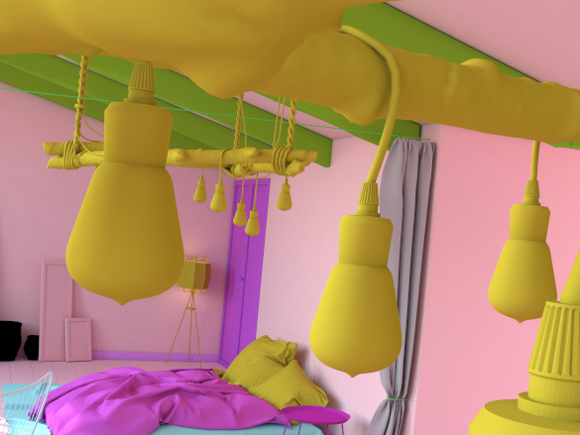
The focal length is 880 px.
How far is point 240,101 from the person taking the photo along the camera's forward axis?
265 inches

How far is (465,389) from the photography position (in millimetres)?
6850

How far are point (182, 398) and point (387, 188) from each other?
2767 mm

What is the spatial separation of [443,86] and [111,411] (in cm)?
689

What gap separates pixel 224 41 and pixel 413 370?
6.64 metres

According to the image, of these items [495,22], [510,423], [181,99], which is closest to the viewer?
[510,423]

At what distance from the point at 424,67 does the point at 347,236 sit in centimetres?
22

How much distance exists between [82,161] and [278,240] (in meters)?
4.51

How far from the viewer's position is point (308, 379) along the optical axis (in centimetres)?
850

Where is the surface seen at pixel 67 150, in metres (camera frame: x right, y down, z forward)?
(-1.51, -0.46, 6.14)

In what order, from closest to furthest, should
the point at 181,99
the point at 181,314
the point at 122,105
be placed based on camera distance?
the point at 122,105 < the point at 181,99 < the point at 181,314

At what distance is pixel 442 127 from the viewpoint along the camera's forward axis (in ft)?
22.1

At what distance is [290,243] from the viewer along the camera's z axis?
9926 mm

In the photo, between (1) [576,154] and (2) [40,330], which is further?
(2) [40,330]

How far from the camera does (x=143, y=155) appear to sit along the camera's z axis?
0.77m

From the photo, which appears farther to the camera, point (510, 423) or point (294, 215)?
point (294, 215)

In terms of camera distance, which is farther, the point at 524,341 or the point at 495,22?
the point at 524,341

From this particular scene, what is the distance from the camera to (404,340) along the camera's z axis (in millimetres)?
6713

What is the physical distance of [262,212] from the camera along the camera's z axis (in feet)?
36.5

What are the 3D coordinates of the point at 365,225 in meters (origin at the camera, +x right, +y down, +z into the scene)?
(0.08, 0.01, 0.93)

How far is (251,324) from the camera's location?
1113 cm

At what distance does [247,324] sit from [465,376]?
485 centimetres

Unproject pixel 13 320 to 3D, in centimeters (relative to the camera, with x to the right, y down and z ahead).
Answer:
(-354, 133, 1156)
